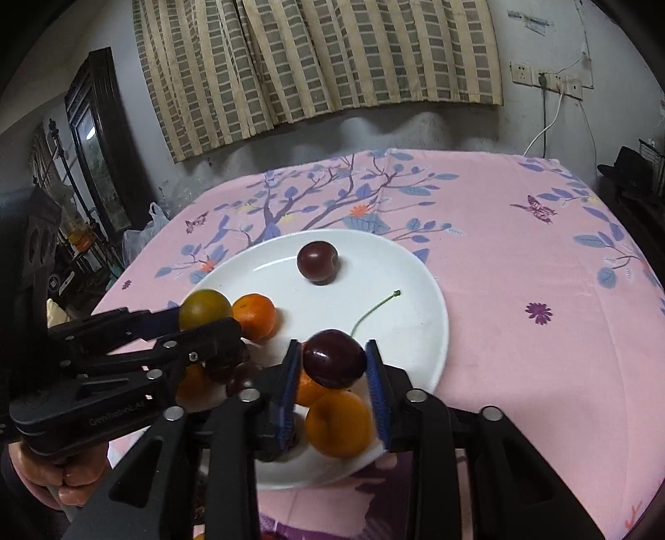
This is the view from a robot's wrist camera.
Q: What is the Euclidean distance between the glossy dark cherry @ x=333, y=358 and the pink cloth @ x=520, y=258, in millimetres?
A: 236mm
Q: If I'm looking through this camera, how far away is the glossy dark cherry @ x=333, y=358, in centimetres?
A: 10.4cm
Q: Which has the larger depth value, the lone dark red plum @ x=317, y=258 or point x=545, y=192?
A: point x=545, y=192
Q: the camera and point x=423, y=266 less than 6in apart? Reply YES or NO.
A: NO
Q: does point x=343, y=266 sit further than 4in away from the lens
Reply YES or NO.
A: YES
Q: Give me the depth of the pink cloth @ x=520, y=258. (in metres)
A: 0.219m
